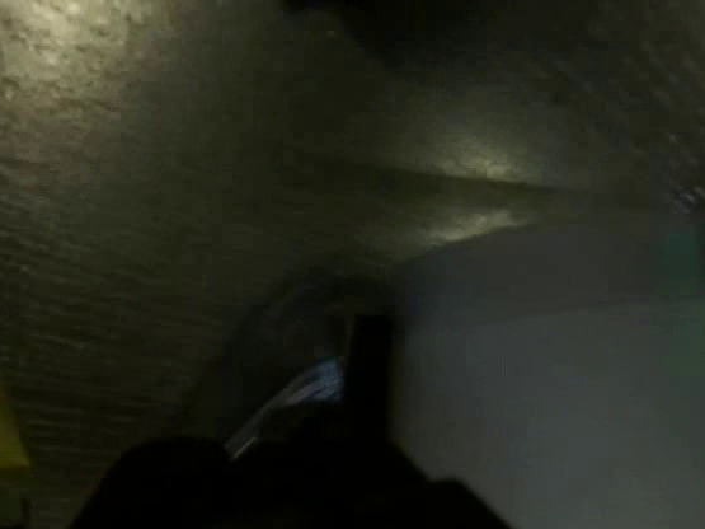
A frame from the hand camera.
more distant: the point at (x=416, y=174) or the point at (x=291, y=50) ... The point at (x=416, y=174)
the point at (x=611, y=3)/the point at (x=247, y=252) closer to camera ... The point at (x=611, y=3)
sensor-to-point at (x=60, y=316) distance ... 0.219 m
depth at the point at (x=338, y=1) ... 0.162 m
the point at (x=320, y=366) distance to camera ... 0.278 m
